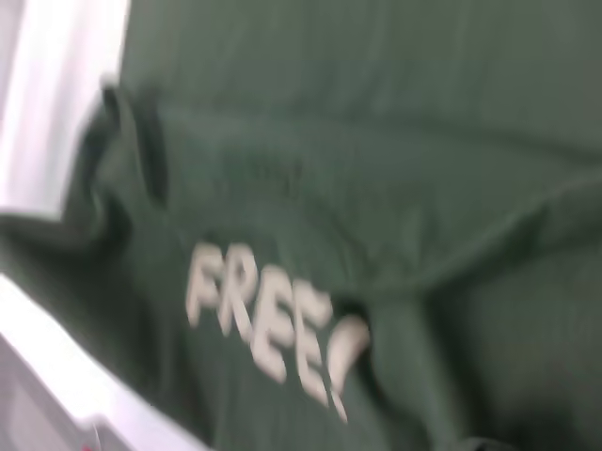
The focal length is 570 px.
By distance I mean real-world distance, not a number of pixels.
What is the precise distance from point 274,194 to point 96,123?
0.28 metres

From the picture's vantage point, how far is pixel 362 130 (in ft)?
0.99

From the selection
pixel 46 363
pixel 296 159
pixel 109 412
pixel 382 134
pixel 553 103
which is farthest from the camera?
pixel 46 363

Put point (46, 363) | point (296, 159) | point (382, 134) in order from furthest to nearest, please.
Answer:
point (46, 363) → point (296, 159) → point (382, 134)

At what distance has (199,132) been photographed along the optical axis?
41.5 cm

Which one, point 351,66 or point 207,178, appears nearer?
point 351,66

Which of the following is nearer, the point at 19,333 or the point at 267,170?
the point at 267,170

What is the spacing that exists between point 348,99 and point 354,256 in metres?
0.09

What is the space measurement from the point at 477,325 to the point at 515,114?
0.299ft

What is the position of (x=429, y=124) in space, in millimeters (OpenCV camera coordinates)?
(59, -49, 272)

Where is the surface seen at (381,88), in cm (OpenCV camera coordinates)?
(3.9, -7.1, 29.5)

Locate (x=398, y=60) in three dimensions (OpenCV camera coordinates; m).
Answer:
(0.046, -0.084, 0.288)

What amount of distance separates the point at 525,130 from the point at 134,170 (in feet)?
1.12

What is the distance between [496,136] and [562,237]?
52 mm

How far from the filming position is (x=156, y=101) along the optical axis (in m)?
0.47

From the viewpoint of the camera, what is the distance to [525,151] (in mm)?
236

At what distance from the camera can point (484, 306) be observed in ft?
0.80

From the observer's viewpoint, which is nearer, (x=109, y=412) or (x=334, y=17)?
(x=334, y=17)

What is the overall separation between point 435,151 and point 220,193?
6.71 inches

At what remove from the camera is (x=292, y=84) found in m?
0.35

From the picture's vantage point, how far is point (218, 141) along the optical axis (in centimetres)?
39.4

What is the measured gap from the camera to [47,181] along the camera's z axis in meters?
0.66

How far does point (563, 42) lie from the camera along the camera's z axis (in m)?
0.23
